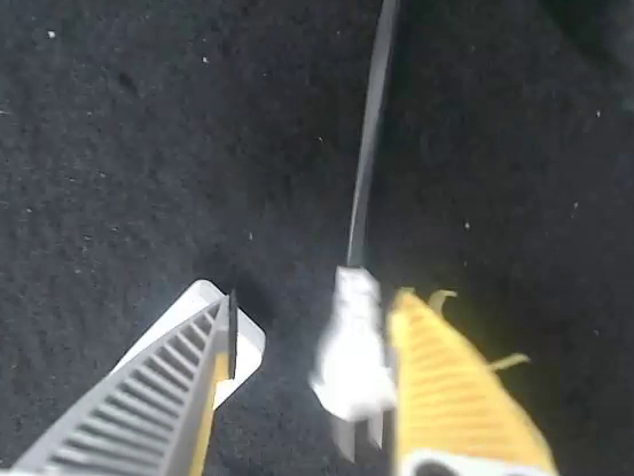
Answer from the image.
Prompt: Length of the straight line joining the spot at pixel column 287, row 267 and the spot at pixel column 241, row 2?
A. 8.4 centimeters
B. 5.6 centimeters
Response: A

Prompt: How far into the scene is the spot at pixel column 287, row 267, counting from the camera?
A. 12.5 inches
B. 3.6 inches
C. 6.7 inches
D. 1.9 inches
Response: C

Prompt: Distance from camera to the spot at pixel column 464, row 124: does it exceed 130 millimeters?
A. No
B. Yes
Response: B

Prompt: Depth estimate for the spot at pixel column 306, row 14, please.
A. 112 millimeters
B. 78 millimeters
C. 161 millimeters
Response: C

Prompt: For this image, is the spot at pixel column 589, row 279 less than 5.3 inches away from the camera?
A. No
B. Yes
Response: A

